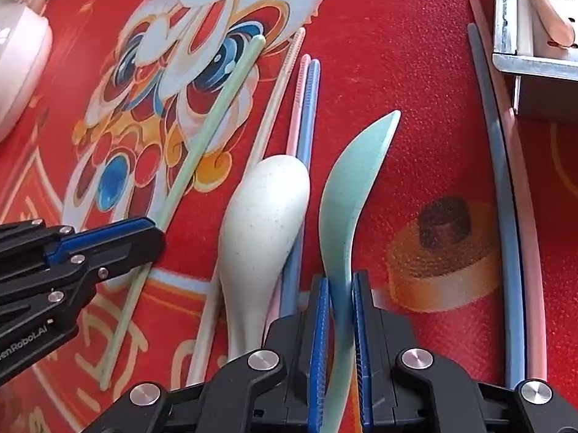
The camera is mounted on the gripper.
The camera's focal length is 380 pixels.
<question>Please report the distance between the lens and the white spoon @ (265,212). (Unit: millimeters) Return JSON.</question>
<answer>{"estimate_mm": 142}</answer>
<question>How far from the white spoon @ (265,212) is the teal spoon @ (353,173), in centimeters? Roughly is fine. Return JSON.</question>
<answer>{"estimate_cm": 4}</answer>
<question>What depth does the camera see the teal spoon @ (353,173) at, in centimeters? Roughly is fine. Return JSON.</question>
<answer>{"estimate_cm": 13}</answer>
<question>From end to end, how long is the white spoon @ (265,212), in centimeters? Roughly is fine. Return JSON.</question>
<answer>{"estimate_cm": 7}</answer>
